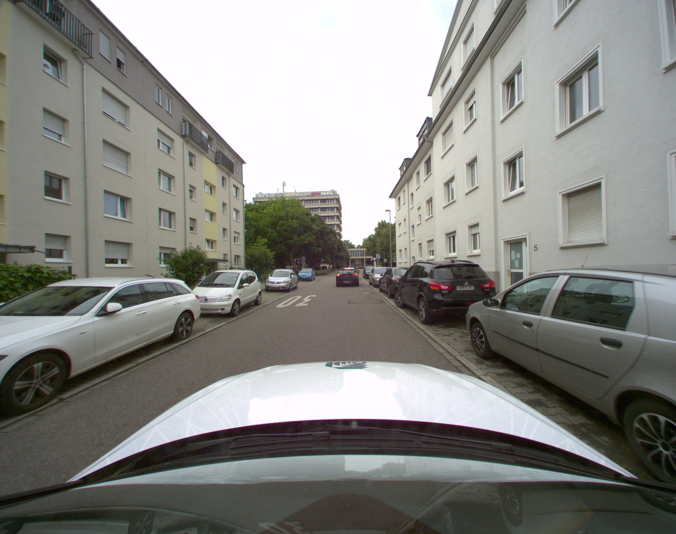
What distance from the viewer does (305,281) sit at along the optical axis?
2852 cm

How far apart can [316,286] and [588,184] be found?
55.9 ft

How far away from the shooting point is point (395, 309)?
8847 mm

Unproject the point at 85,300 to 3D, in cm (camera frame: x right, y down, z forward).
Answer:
(-506, 67, 497)

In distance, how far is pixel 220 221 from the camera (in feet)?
86.4

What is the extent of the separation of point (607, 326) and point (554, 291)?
0.74 metres

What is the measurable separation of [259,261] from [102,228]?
51.9ft

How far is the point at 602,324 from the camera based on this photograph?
216 cm

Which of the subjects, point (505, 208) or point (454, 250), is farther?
point (454, 250)

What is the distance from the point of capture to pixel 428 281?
20.6 ft

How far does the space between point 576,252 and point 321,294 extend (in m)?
10.7

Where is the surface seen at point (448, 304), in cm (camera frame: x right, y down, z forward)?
(250, 91, 596)

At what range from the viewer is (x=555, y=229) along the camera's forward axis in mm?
7332

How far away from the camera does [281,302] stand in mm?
11827

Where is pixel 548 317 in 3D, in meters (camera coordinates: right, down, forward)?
(2.17, 0.55, 2.67)

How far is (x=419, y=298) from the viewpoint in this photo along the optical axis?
22.8ft

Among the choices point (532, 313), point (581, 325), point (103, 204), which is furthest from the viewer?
point (103, 204)

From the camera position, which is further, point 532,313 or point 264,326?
point 264,326

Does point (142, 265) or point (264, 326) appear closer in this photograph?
point (264, 326)

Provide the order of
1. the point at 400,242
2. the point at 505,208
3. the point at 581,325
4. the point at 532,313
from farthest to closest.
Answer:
the point at 400,242 > the point at 505,208 > the point at 532,313 > the point at 581,325

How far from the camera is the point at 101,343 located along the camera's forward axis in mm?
3832

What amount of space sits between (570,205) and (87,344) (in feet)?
35.7

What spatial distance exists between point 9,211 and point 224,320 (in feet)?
33.0
